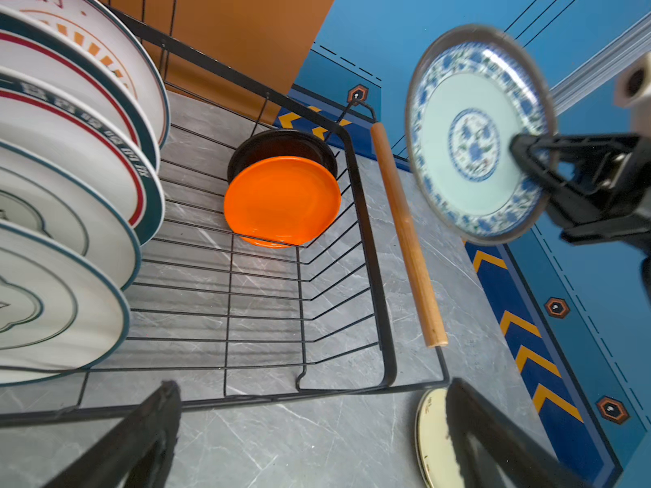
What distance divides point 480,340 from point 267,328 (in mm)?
504

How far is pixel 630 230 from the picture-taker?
199mm

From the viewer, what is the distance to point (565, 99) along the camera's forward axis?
2.179 ft

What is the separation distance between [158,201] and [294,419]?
275mm

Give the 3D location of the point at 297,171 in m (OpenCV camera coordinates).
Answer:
(-0.035, -0.080, 0.322)

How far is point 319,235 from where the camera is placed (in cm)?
39.9

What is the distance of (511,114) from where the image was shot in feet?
0.761

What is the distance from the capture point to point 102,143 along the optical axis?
20.3cm

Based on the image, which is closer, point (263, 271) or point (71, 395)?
point (71, 395)

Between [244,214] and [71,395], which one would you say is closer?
[71,395]

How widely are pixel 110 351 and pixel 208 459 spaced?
14.0cm

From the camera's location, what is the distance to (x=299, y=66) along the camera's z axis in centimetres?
47.9

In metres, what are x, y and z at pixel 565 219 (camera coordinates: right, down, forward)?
(0.197, -0.019, 0.233)

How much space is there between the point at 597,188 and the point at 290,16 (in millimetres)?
433

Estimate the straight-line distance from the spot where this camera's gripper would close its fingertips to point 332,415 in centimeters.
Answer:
30.9

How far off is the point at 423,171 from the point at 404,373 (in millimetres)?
366

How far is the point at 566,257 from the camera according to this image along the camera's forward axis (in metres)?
0.658

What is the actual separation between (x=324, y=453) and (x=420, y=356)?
0.240m

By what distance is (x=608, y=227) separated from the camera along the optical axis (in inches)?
8.22

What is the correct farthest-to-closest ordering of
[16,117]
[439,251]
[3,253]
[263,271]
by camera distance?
[439,251] > [263,271] > [16,117] > [3,253]

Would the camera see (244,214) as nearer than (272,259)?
Yes

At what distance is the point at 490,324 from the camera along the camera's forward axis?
0.673 m

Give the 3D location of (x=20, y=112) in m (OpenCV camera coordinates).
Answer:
(-0.208, -0.084, 0.176)

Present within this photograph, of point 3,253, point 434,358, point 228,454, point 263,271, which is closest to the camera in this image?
point 3,253

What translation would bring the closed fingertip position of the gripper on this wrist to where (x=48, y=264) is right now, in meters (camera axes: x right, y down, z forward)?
(-0.171, -0.037, 0.070)

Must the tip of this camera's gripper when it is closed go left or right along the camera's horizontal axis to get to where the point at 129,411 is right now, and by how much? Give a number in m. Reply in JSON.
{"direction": "left", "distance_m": 0.120}

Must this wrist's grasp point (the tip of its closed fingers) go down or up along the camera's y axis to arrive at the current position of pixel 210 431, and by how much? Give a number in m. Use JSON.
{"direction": "down", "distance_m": 0.131}
